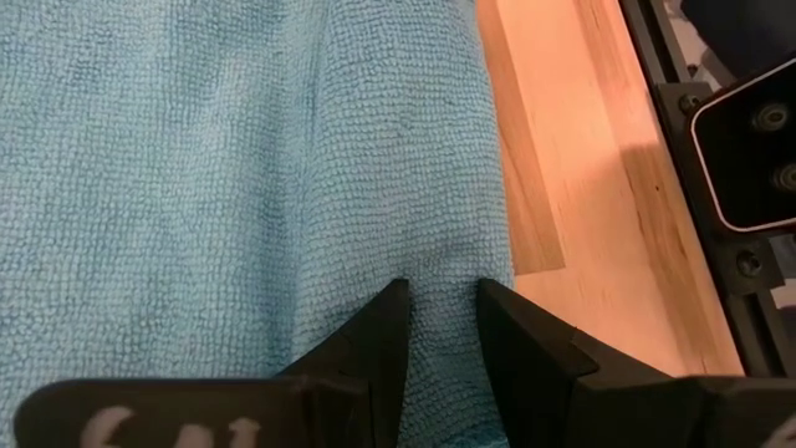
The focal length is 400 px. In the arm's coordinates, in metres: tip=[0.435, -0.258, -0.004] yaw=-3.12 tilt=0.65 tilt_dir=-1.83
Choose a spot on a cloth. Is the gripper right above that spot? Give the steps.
Cloth: at (443, 299)
Where the gripper would land: (438, 298)
Gap right in the image: about 0.000 m
Gap up in the image: about -0.001 m
Image right, in the arm's axes = (cos(yaw), sin(yaw)) = (cos(-3.12), sin(-3.12)) = (-1.000, -0.022)
Image up, in the arm's axes = (-sin(yaw), cos(yaw)) = (0.022, -1.000)
Move = gap right * image right + gap up * image up = 0.000 * (-1.000, -0.022) + (-0.001) * (0.022, -1.000) = (0.000, 0.001) m
Goal = tip + move = (0.435, -0.258) + (0.000, 0.001) = (0.435, -0.257) m
Length of the move = sqrt(0.000^2 + 0.001^2) = 0.001 m
Lined up (within 0.02 m)? 0.001 < 0.02, so yes
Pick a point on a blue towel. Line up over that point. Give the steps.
Blue towel: at (444, 269)
Where the gripper would land: (438, 298)
Gap right in the image: about 0.000 m
Gap up in the image: about 0.007 m
Image right, in the arm's axes = (cos(yaw), sin(yaw)) = (cos(-3.12), sin(-3.12)) = (-1.000, -0.022)
Image up, in the arm's axes = (-sin(yaw), cos(yaw)) = (0.022, -1.000)
Move = gap right * image right + gap up * image up = 0.000 * (-1.000, -0.022) + 0.007 * (0.022, -1.000) = (0.000, -0.007) m
Goal = tip + move = (0.435, -0.258) + (0.000, -0.007) = (0.435, -0.265) m
Length of the move = sqrt(0.000^2 + (-0.007)^2) = 0.007 m
Lined up before moving (within 0.02 m)? 0.007 < 0.02, so yes
